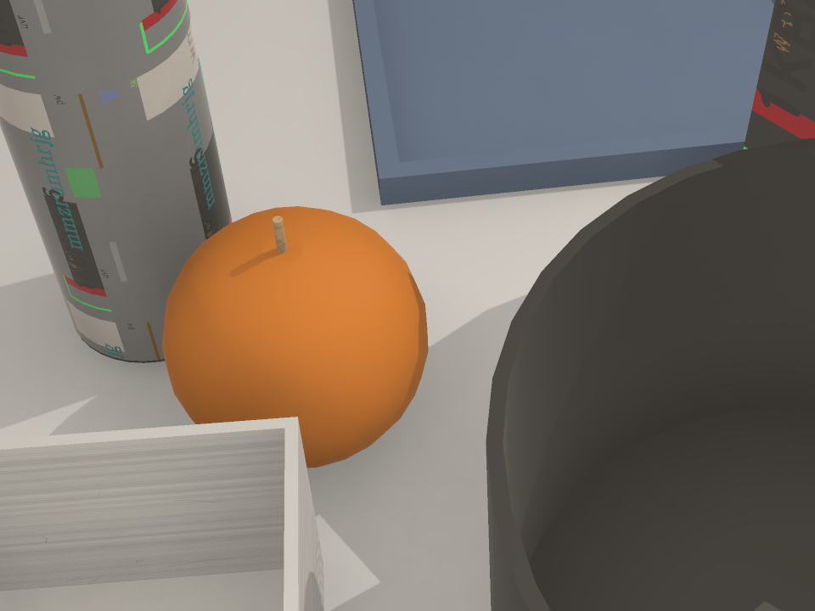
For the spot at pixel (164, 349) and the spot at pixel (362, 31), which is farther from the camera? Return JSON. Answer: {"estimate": "spot at pixel (362, 31)"}
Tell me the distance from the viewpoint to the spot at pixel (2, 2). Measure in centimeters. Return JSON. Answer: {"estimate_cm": 25.9}
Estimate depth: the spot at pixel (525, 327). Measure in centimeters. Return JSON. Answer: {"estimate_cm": 22.9}
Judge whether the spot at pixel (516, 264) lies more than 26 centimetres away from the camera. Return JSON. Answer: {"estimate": true}
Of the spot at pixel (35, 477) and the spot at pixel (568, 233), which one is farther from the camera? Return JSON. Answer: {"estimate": "spot at pixel (568, 233)"}
